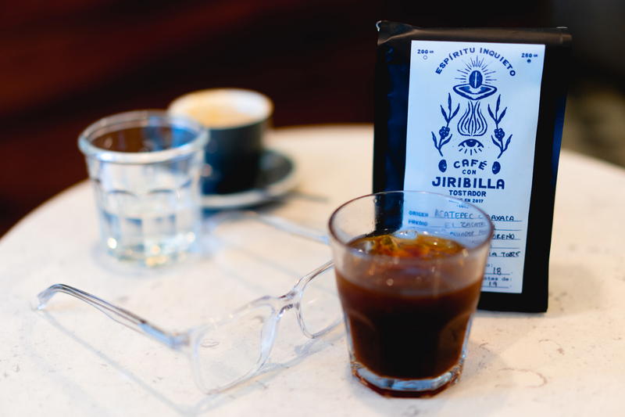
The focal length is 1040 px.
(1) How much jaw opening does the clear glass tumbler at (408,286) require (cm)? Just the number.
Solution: 6.4
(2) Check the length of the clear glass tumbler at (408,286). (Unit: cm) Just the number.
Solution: 9.2
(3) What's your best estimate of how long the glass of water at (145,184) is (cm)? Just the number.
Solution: 9.1
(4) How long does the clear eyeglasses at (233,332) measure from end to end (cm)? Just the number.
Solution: 14.6
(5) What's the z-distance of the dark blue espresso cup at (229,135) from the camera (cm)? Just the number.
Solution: 67.6
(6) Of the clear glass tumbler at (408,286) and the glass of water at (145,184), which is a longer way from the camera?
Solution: glass of water
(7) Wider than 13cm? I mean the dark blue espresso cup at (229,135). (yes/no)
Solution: No.
